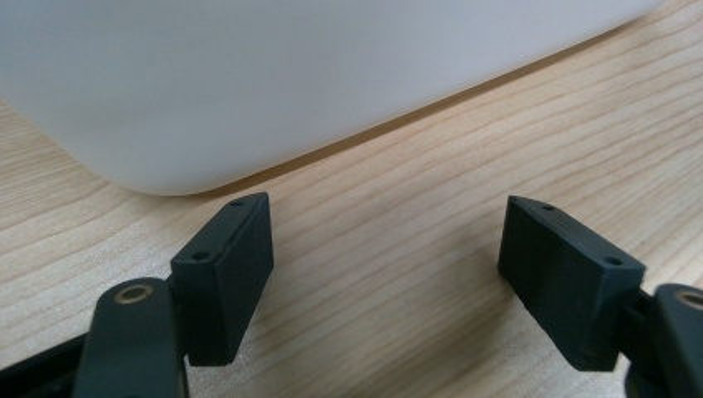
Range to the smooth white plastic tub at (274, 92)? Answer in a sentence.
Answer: Its depth is about 8.9 cm.
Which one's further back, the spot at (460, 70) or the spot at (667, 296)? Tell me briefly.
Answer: Looks like the spot at (460, 70).
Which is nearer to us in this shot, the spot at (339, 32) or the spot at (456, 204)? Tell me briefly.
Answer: Looks like the spot at (339, 32).
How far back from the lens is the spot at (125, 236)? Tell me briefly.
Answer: Looks like 11.0 cm.
